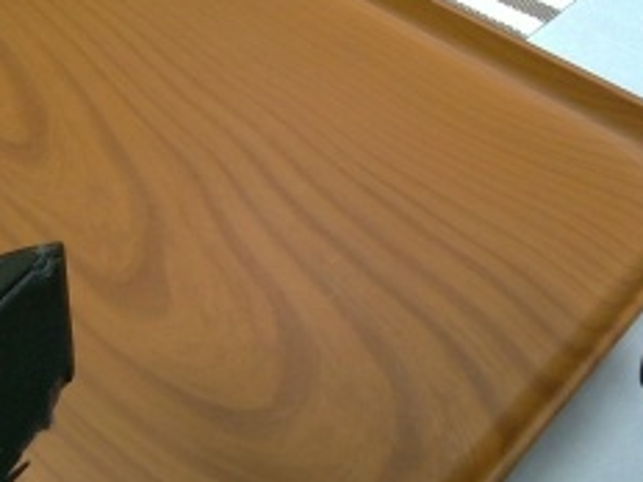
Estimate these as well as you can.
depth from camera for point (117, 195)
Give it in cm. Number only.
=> 18.4
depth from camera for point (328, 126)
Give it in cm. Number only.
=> 19.9
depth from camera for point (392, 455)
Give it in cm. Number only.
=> 13.8
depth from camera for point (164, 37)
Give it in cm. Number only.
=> 23.0
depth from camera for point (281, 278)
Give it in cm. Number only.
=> 16.6
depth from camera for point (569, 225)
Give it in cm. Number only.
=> 17.4
